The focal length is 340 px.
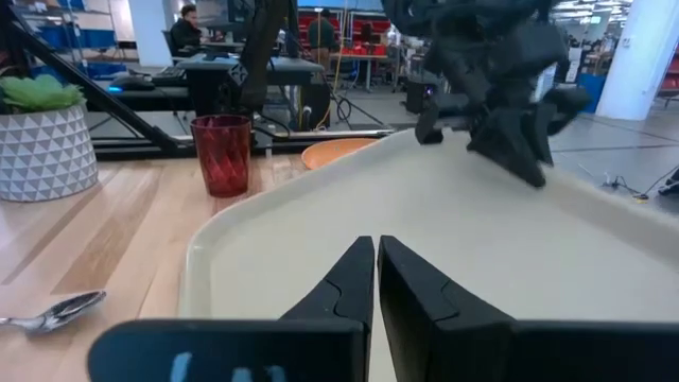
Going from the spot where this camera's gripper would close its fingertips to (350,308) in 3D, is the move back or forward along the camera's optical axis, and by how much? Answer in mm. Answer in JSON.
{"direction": "back", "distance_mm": 47}

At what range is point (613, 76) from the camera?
4.896 metres

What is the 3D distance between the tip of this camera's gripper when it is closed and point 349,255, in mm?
24

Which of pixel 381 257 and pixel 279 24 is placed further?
pixel 279 24

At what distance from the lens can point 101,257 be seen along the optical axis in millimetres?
385

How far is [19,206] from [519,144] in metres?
0.647

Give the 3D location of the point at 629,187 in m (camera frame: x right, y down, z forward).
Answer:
(2.757, -0.057, 3.243)

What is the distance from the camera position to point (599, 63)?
4.965 metres

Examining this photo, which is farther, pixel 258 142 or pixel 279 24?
pixel 258 142

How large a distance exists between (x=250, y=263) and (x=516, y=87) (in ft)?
1.059

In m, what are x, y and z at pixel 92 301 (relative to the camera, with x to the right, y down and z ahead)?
(-0.211, 0.093, 0.293)

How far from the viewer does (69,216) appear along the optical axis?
0.465 m

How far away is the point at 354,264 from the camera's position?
0.271ft

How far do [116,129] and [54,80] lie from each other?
0.787 feet

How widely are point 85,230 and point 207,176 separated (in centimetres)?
17.0

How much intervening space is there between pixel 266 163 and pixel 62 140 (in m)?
0.320

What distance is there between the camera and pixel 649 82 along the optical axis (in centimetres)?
466.9

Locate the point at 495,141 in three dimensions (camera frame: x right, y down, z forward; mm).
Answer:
(152, -50, 332)

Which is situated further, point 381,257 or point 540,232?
point 540,232

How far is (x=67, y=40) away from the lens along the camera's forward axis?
372.3 centimetres

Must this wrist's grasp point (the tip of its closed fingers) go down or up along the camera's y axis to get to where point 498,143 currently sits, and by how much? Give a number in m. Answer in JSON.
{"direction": "up", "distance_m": 0.066}

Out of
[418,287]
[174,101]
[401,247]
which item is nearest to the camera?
[418,287]

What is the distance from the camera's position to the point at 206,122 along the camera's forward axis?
549 mm

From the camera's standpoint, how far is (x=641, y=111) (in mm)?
4788

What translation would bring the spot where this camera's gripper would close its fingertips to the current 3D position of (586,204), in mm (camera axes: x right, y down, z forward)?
(191, -10, 170)

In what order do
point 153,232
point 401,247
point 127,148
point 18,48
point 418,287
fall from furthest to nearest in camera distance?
point 127,148
point 18,48
point 153,232
point 401,247
point 418,287

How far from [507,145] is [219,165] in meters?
0.390
